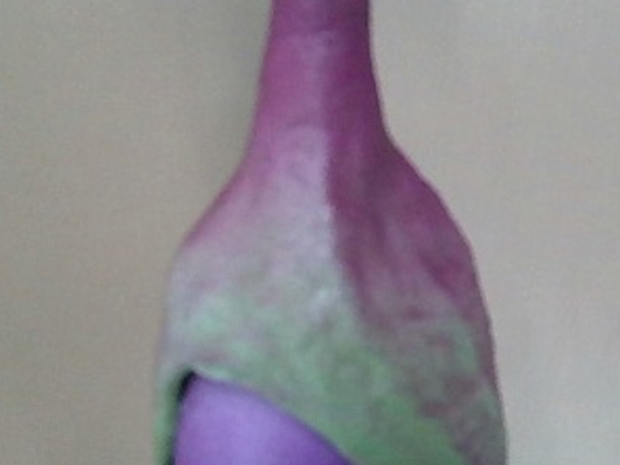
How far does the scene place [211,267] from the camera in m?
0.09

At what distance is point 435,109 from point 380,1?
5.4cm

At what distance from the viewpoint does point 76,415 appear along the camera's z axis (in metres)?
0.41

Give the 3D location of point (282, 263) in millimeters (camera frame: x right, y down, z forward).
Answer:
(-2, 3, 81)

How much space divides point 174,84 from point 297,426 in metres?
0.32

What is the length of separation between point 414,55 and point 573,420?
7.38 inches

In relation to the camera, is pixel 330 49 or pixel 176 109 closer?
pixel 330 49

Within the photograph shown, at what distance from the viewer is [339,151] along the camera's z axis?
0.08 metres

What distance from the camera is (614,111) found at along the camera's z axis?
0.35 meters

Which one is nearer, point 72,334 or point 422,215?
point 422,215

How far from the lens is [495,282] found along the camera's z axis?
37.1 cm

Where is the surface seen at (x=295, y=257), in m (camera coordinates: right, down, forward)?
(-0.001, 0.002, 0.081)

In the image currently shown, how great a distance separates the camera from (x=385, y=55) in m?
0.37

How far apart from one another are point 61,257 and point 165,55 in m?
0.11

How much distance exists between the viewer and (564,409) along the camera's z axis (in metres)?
0.37

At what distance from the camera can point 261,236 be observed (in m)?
0.08

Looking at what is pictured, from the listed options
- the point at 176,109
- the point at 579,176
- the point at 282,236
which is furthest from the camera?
the point at 176,109

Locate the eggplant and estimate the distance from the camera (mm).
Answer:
(332, 443), 81 mm
